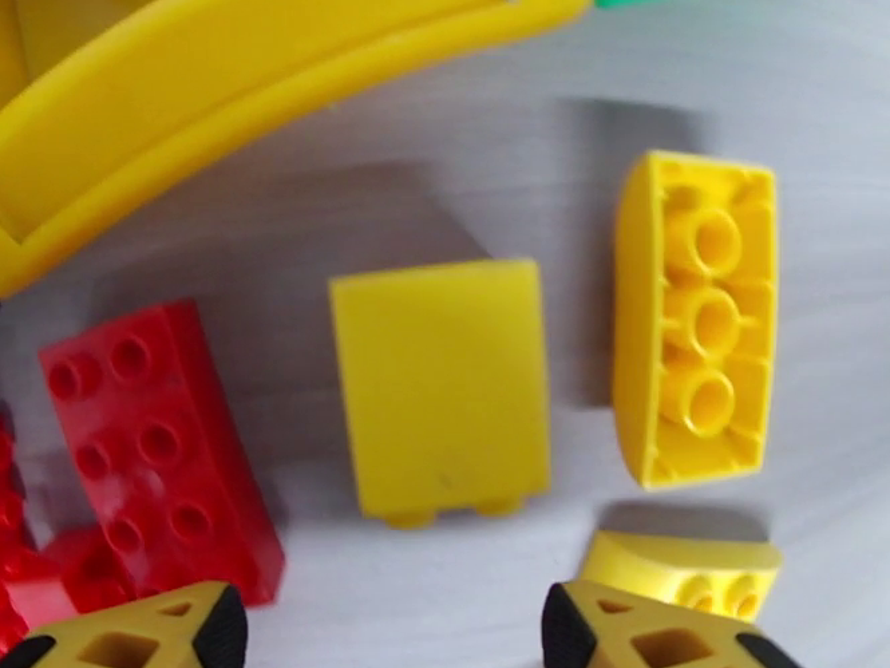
Q1. A point further along the ray from the upturned yellow brick at pixel (695, 319) past the studded red brick at pixel (157, 451) lies on which side of the studded red brick at pixel (157, 451), right or left?
A1. left

Q2. If the upturned yellow brick at pixel (695, 319) were turned to face the studded red brick at pixel (157, 451), would it be facing to the right or left in the photo?
A2. left

